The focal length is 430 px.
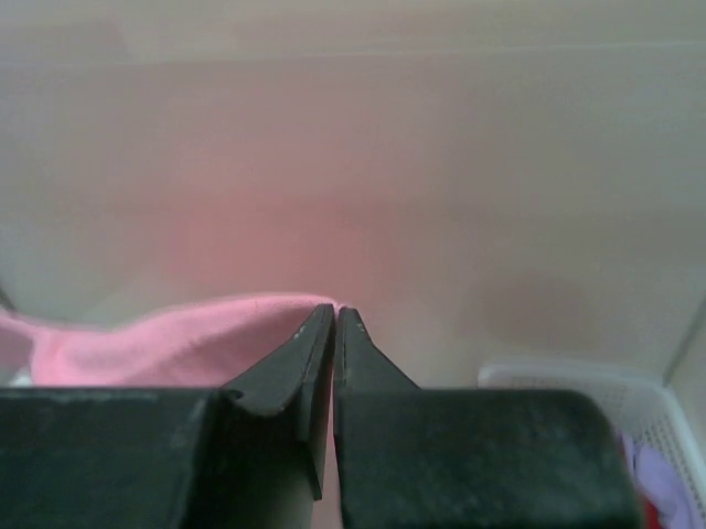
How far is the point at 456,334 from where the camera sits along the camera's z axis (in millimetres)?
579

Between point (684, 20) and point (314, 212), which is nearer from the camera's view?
point (684, 20)

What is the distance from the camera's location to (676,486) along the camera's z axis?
19.37 inches

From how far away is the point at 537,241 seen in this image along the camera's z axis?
1.546ft

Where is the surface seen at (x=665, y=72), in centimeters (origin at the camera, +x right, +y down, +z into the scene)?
(25.8, -16.5, 35.3)

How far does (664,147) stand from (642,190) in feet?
0.142

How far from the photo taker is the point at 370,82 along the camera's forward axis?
40.4cm

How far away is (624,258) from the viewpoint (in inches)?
18.16

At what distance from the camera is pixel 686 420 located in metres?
0.505

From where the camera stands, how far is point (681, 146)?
15.05 inches

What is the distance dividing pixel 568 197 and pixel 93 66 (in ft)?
1.666

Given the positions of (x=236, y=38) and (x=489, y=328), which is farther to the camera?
(x=489, y=328)

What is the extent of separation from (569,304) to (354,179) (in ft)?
0.974

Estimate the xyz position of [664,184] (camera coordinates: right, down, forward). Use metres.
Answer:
(0.296, -0.082, 0.406)

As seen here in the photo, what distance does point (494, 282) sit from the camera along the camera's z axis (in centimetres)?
51.7

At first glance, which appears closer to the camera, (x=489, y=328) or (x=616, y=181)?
(x=616, y=181)

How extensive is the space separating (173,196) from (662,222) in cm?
53.9

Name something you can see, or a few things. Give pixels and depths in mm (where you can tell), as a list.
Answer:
- lavender shirt (660, 474): 503 mm
- cloth (166, 336)
